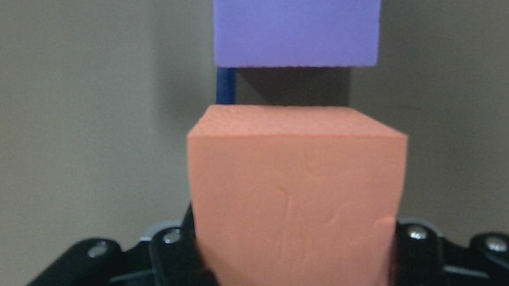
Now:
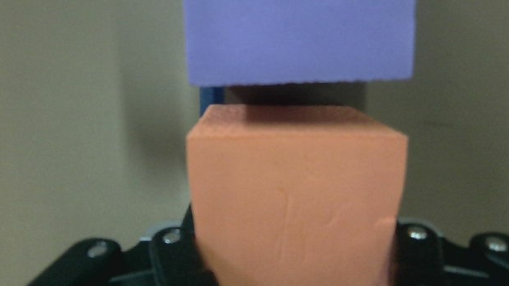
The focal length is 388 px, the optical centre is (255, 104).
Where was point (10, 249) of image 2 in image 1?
[57, 201]
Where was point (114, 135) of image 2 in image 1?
[147, 109]
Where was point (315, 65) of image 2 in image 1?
[307, 54]
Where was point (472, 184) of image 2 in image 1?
[436, 159]
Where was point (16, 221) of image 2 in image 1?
[64, 178]
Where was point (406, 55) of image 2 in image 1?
[373, 49]
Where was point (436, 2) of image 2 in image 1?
[409, 10]
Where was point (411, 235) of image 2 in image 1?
on the gripper
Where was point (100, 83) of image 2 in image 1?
[137, 67]
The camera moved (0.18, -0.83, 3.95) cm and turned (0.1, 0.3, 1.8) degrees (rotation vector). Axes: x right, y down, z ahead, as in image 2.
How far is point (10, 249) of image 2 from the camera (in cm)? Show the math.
Same point in image 1: (57, 201)
Lens distortion: small
Without the rotation = (57, 201) rotated by (-0.1, -0.3, -1.8) degrees = (58, 208)
Parallax in x = 58 - 10 = 48 px
Pixels from centre = 58 - 255 = -197 px
Depth = (focal length * move right - pixels from centre * move ahead) / parallax = (388 * 0.18 - (-197) * 3.95) / 48 = (69.84 - (-778.15)) / 48 = 847.99 / 48 = 17.7 cm
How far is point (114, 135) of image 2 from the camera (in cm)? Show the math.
Same point in image 1: (147, 109)
Lens distortion: small
Without the rotation = (147, 109) rotated by (-0.1, -0.3, -1.8) degrees = (145, 113)
Parallax in x = 145 - 114 = 31 px
Pixels from centre = 145 - 255 = -110 px
Depth = (focal length * move right - pixels from centre * move ahead) / parallax = (388 * 0.18 - (-110) * 3.95) / 31 = (69.84 - (-434.5)) / 31 = 504.34 / 31 = 16.3 cm
